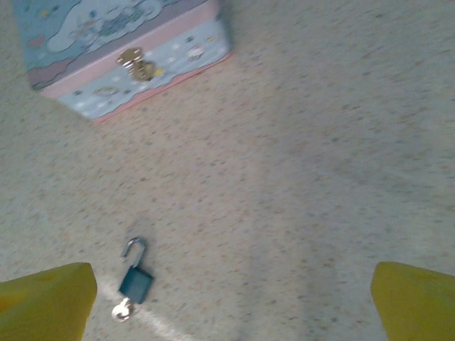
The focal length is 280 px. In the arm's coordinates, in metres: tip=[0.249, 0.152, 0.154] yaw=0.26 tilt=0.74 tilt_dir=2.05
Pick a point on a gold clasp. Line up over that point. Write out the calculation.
Gold clasp: at (136, 62)
Spot straight below the gripper: (266, 258)
Error right in the image ≈ -0.098 m
Error up in the image ≈ 0.161 m
Image right, in the arm's axes = (cos(yaw), sin(yaw)) = (cos(0.26), sin(0.26)) = (0.966, 0.257)
Image up, in the arm's axes = (-sin(yaw), cos(yaw)) = (-0.257, 0.966)
Move = error right × image right + error up × image up = -0.098 × (0.966, 0.257) + 0.161 × (-0.257, 0.966) = (-0.136, 0.130) m
New position = tip + move = (0.249, 0.152) + (-0.136, 0.130) = (0.113, 0.282) m
Distance to move = √((-0.136)² + 0.130²) = 0.188 m
Already lined up (within 0.02 m)? 0.188 ≥ 0.02, so no
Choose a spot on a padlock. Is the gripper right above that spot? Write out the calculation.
Padlock: at (135, 282)
Spot straight below the gripper: (266, 258)
Error right in the image ≈ -0.114 m
Error up in the image ≈ -0.020 m
Image right, in the arm's axes = (cos(yaw), sin(yaw)) = (cos(0.26), sin(0.26)) = (0.966, 0.257)
Image up, in the arm's axes = (-sin(yaw), cos(yaw)) = (-0.257, 0.966)
Move = error right × image right + error up × image up = -0.114 × (0.966, 0.257) + (-0.020) × (-0.257, 0.966) = (-0.105, -0.049) m
New position = tip + move = (0.249, 0.152) + (-0.105, -0.049) = (0.144, 0.103) m
Distance to move = √((-0.105)² + (-0.049)²) = 0.116 m
Lined up (within 0.02 m)? 0.116 ≥ 0.02, so no
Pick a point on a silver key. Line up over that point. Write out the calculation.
Silver key: at (121, 310)
Spot straight below the gripper: (266, 258)
Error right in the image ≈ -0.130 m
Error up in the image ≈ -0.045 m
Image right, in the arm's axes = (cos(yaw), sin(yaw)) = (cos(0.26), sin(0.26)) = (0.966, 0.257)
Image up, in the arm's axes = (-sin(yaw), cos(yaw)) = (-0.257, 0.966)
Move = error right × image right + error up × image up = -0.130 × (0.966, 0.257) + (-0.045) × (-0.257, 0.966) = (-0.114, -0.077) m
New position = tip + move = (0.249, 0.152) + (-0.114, -0.077) = (0.135, 0.075) m
Distance to move = √((-0.114)² + (-0.077)²) = 0.138 m
Already lined up (within 0.02 m)? 0.138 ≥ 0.02, so no
